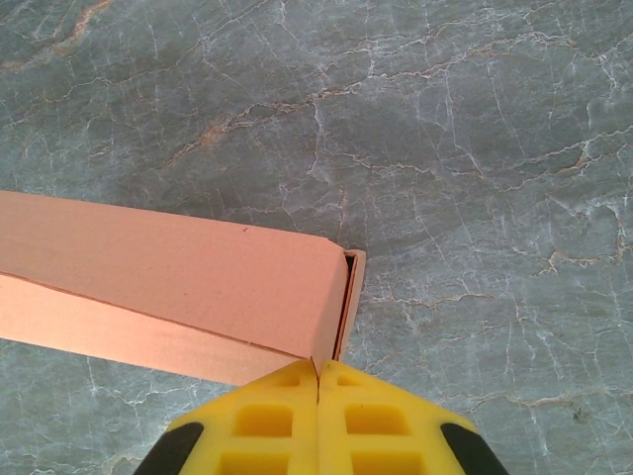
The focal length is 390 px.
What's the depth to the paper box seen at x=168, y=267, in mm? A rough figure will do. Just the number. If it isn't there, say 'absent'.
102
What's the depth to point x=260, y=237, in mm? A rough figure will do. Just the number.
113
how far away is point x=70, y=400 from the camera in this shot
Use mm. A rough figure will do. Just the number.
229
